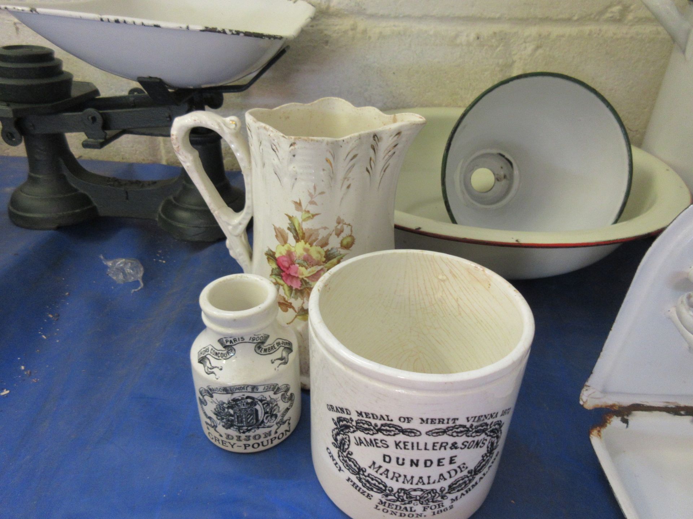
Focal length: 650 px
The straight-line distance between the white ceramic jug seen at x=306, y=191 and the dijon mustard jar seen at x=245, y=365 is 11.6 centimeters.
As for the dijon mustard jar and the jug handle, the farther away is the jug handle.
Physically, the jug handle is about 11.7 centimeters in length.
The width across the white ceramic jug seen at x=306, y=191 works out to 16.4 centimeters.
